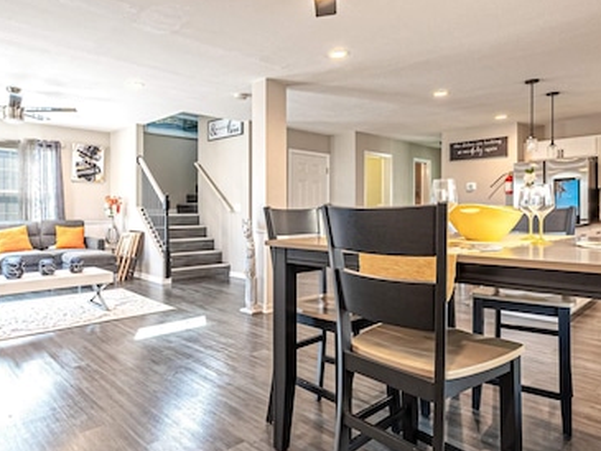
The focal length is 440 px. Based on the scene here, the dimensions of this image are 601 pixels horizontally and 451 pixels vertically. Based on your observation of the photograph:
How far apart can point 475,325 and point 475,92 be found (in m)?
3.75

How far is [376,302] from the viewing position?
1401mm

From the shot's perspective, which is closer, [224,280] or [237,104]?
[237,104]

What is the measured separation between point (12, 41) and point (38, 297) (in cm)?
317

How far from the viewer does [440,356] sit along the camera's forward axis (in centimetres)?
131

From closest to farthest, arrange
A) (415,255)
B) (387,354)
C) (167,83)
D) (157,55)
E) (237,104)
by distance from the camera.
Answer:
(415,255) < (387,354) < (157,55) < (167,83) < (237,104)

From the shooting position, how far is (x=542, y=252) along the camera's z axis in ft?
4.79

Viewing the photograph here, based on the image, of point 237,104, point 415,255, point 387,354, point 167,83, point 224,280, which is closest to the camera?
point 415,255

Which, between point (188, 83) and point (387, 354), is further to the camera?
point (188, 83)

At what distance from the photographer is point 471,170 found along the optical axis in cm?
764

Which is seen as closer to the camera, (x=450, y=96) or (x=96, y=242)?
(x=450, y=96)

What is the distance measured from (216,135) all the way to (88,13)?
4.57 m

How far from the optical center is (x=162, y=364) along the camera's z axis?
3065 millimetres

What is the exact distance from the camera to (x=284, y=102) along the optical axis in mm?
4848

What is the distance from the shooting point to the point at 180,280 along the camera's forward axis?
655 cm

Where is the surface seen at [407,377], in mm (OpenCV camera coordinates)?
(326, 472, 1415)

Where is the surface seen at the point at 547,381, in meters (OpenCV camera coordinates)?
(1.50, 0.95, 2.85)

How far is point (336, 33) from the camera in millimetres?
3421

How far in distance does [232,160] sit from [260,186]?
8.61 feet

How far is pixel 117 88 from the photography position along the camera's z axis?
4816mm

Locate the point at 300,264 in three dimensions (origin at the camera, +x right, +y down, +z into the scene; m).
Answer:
(-0.01, 0.17, 1.97)

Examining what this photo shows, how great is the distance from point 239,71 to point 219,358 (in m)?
2.72

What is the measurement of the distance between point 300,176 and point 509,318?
414 cm
